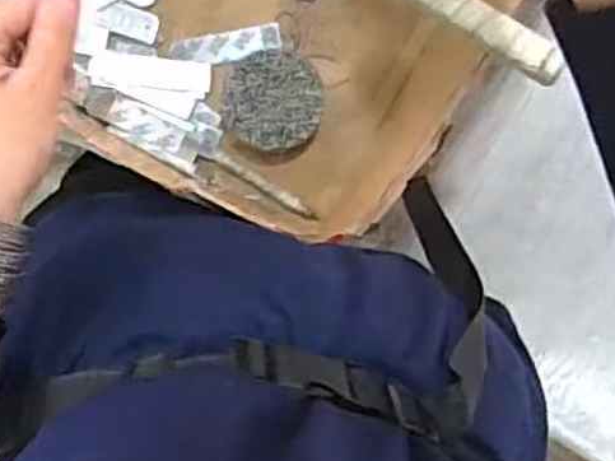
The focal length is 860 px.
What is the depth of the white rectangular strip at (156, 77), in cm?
50.0
